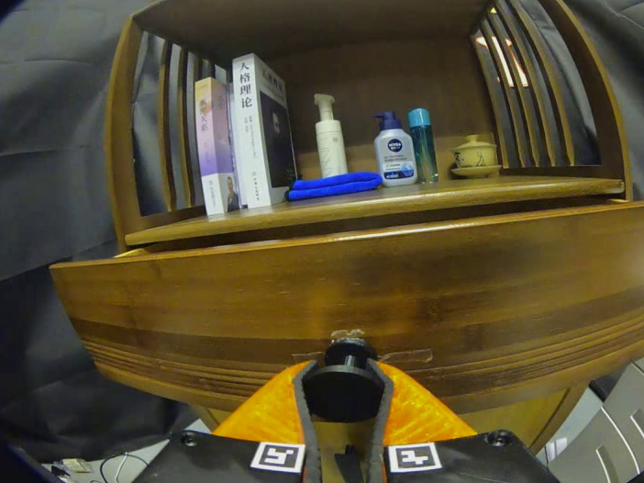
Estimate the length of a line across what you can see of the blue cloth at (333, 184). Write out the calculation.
True size ≈ 13.2 cm
Edges: (287, 192), (380, 178)
Size in the image = √((380 − 287)² + (192 − 178)²) = 94 px
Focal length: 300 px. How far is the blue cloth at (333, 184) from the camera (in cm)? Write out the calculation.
Distance from the camera = focal length × true size ÷ size in the image = 300 × 13.2 ÷ 94 = 42.1 cm
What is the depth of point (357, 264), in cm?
14.5
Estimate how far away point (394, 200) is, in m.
0.24
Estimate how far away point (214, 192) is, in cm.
38.2
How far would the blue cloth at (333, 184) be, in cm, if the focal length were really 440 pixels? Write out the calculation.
Distance from the camera = focal length × true size ÷ size in the image = 440 × 13.2 ÷ 94 = 61.8 cm
